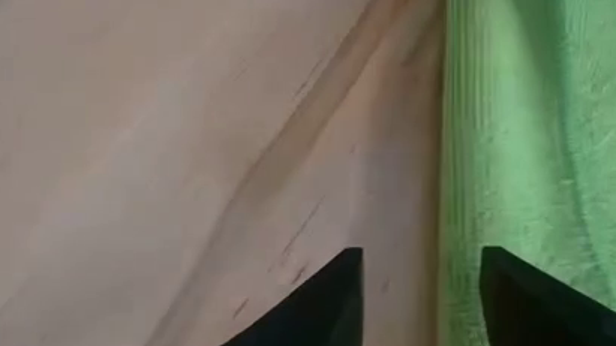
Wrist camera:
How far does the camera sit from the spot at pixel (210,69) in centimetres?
14.7 centimetres
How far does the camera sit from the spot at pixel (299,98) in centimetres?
14.8 centimetres
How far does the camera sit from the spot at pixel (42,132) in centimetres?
13.2 centimetres
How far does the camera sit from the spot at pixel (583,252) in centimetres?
14.1 centimetres
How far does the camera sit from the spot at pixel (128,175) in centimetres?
13.1 centimetres
